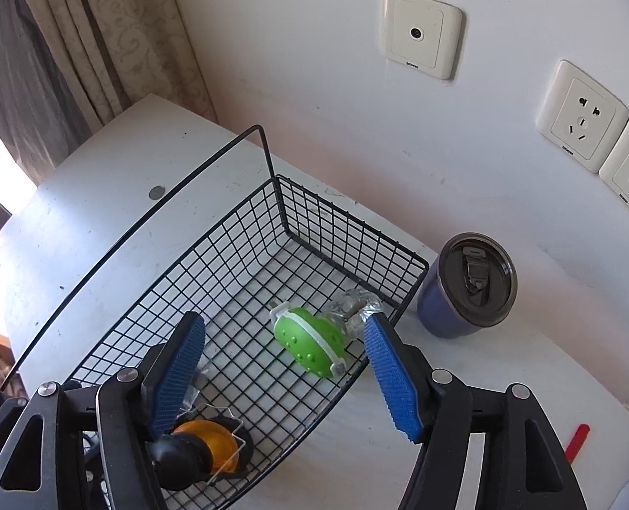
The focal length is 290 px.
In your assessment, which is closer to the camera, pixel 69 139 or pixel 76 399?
pixel 76 399

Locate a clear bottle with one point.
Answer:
(349, 306)

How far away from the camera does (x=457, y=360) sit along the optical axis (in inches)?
9.82

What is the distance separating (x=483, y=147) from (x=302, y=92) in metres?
0.279

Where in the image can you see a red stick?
(577, 442)

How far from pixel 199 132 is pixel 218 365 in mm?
354

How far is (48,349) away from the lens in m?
0.253

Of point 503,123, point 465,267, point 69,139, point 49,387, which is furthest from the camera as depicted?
point 69,139

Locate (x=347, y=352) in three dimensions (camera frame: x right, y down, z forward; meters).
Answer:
(0.032, 0.090, 0.262)

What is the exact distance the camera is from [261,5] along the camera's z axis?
0.301 meters

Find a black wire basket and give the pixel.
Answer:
[343,220]

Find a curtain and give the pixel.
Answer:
(57,30)

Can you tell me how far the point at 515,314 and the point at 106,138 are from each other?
71.1 centimetres

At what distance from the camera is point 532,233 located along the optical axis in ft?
0.976

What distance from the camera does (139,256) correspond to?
0.316m

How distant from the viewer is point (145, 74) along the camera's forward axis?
1.461 ft

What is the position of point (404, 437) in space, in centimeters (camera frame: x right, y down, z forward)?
(8.6, 16.5, 22.0)

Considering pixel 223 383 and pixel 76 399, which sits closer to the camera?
pixel 76 399

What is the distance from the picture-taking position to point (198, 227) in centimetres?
33.4

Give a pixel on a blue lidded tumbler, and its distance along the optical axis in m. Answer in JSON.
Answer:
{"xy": [469, 285], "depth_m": 0.203}

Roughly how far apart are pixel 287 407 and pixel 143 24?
663mm

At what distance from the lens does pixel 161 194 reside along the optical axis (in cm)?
36.0
